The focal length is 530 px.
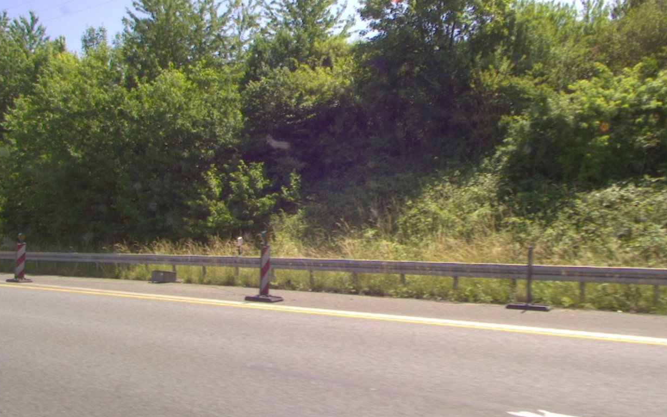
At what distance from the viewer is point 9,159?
85.2ft

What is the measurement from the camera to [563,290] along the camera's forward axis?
11.3m

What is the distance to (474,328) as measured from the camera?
8.27 meters

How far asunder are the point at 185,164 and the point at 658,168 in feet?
53.0

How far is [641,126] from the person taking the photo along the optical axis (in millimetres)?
15586

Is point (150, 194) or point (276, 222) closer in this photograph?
point (276, 222)

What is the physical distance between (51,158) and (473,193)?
18552 mm

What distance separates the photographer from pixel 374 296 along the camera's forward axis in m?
12.9

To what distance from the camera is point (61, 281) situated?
53.1 ft

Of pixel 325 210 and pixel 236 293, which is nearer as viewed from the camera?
pixel 236 293

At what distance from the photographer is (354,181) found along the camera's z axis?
835 inches

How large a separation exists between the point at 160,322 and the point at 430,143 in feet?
49.1

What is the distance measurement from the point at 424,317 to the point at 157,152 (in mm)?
14883

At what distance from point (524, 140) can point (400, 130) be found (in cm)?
628

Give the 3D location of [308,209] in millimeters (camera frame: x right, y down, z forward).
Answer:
(-934, 46, 19965)

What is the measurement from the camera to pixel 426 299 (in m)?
12.1

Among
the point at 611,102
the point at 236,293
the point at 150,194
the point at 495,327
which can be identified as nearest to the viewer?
the point at 495,327

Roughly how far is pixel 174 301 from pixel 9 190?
19.8 meters

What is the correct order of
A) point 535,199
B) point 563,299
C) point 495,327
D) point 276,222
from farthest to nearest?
point 276,222 > point 535,199 > point 563,299 > point 495,327

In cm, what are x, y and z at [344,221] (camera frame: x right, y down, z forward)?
(37, 43, 1855)

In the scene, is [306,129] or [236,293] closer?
[236,293]

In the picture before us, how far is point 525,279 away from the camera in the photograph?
11373mm

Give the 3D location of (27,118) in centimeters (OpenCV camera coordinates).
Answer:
(-1588, -446, 2748)
